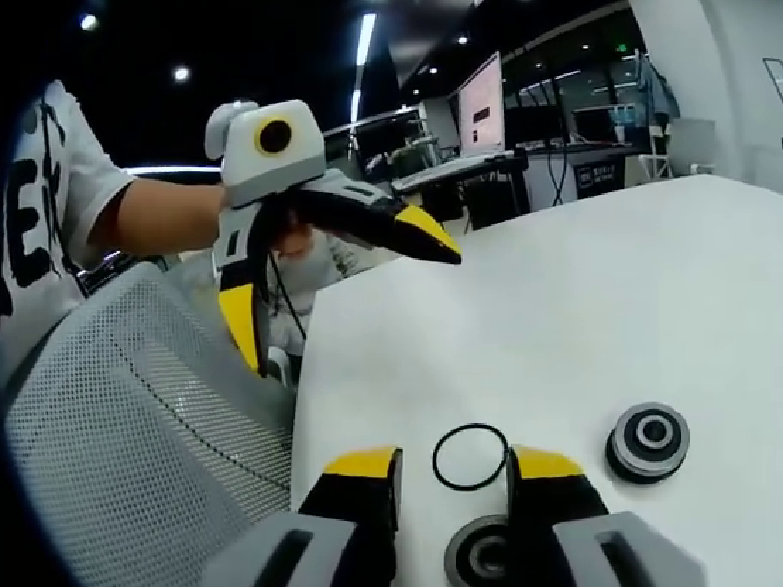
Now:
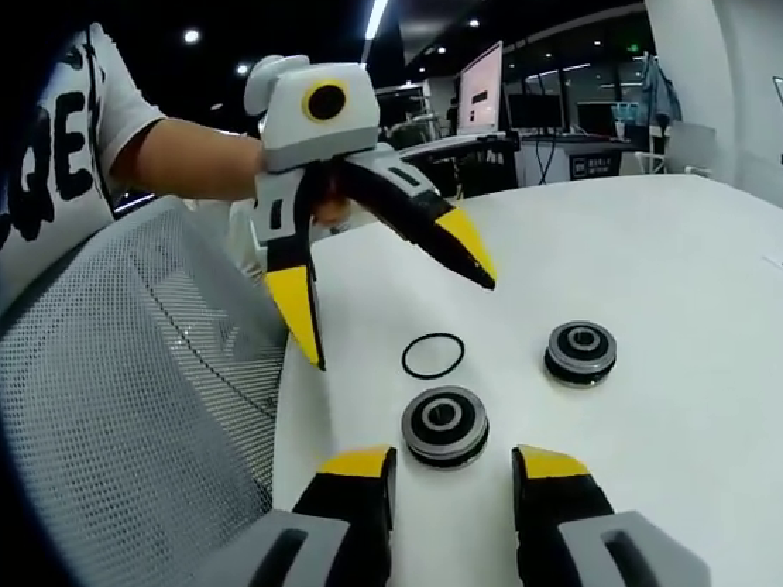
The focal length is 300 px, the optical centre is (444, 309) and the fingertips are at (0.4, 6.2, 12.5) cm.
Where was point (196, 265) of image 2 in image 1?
[181, 337]
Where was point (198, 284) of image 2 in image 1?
[184, 360]
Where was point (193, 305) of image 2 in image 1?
[183, 382]
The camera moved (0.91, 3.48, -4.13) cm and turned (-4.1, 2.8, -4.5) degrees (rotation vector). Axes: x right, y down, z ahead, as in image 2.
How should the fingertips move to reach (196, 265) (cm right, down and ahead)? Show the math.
Same point in image 1: (181, 337)
Lens distortion: too large to triangulate
Estimated depth ~ 18.6 cm
Right of the camera ~ -20.9 cm
Down from the camera ~ -3.7 cm
From the fingertips = (right, down, depth) - fingertips = (-20.9, -3.7, 18.6) - (0.4, 6.2, 12.5) = (-21.3, -9.9, 6.1) cm
Is that point where the fingertips would close? no
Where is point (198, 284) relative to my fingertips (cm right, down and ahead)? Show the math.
Same point in image 1: (184, 360)
Lens distortion: too large to triangulate
Estimated depth ~ 18.2 cm
Right of the camera ~ -20.1 cm
Down from the camera ~ -2.1 cm
From the fingertips = (right, down, depth) - fingertips = (-20.1, -2.1, 18.2) - (0.4, 6.2, 12.5) = (-20.5, -8.3, 5.7) cm
Is that point where the fingertips would close? no
